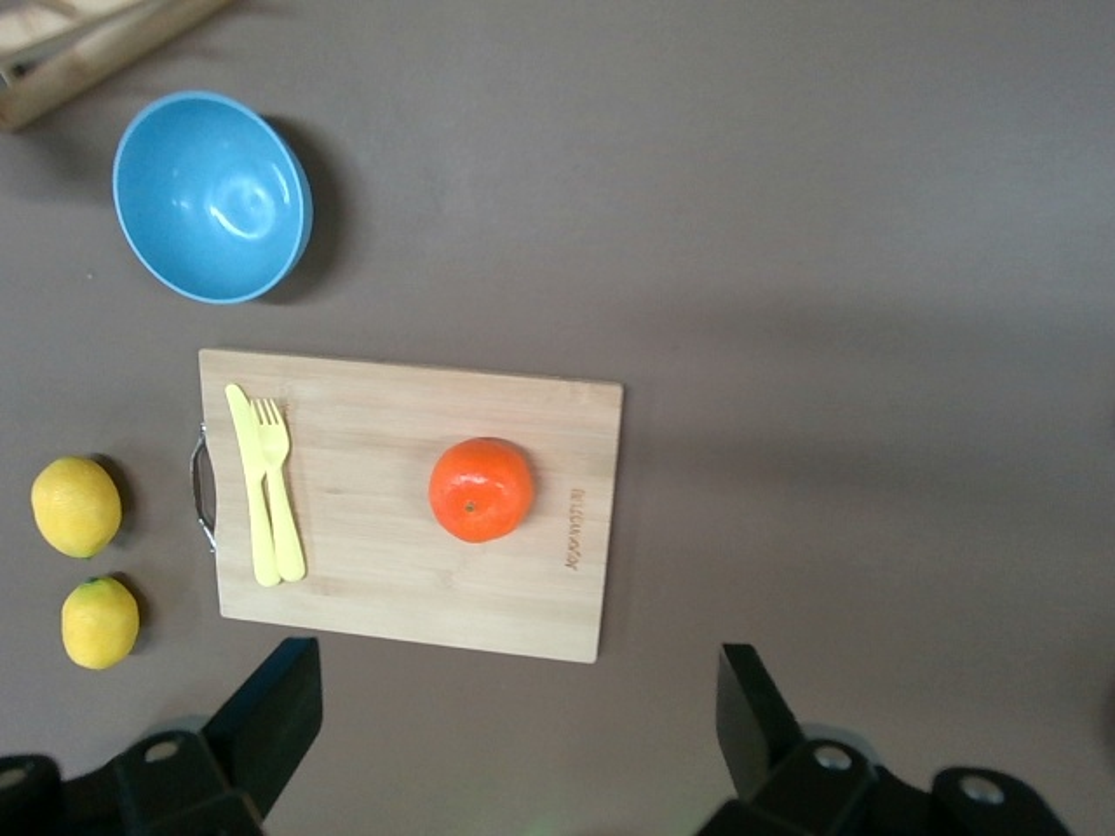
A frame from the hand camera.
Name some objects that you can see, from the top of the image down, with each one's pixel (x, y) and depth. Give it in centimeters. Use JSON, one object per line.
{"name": "blue bowl", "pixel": [208, 195], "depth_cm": 48.5}
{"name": "yellow fork", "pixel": [274, 434], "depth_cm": 53.4}
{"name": "wooden cutting board", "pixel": [368, 438], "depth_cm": 53.1}
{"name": "red tomato", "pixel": [481, 490], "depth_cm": 47.6}
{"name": "yellow lemon", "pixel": [75, 504], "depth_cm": 53.6}
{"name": "yellow knife", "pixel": [265, 568], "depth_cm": 56.5}
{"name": "yellow lemon", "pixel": [100, 620], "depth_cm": 57.3}

